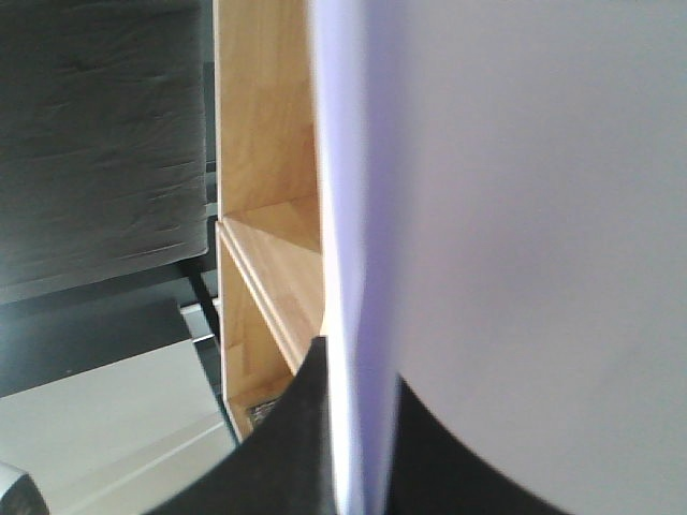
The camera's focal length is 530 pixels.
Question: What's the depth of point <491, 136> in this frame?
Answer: 23.9 cm

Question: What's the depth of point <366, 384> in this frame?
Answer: 9.4 cm

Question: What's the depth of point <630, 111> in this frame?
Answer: 20.8 cm

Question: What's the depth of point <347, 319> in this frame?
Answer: 10.0 cm

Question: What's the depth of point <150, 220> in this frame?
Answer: 131.7 cm

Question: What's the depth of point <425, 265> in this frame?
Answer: 27.2 cm

